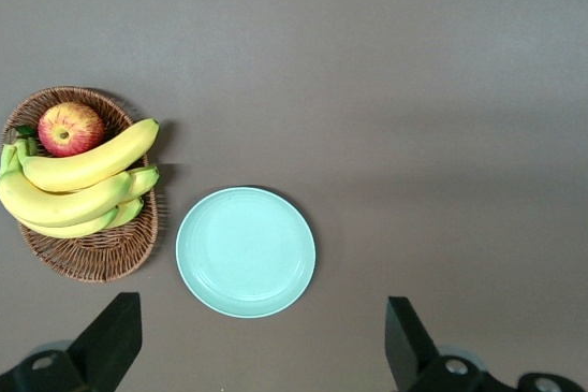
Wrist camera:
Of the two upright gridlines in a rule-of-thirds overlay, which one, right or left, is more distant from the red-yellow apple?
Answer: right
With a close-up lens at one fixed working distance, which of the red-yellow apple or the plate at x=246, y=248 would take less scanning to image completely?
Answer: the red-yellow apple
